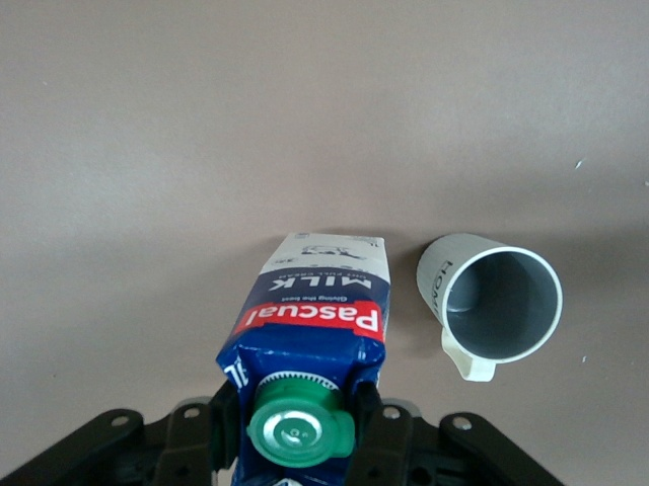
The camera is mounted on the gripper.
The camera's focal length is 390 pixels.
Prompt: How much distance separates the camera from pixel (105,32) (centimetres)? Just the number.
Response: 32.9

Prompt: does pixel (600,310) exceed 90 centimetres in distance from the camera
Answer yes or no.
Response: no

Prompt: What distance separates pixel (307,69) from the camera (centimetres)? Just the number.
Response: 33.2

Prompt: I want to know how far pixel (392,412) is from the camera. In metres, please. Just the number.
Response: 0.117

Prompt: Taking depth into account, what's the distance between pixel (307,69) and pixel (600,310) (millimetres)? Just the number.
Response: 346

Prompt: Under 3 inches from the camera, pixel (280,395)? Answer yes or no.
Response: no

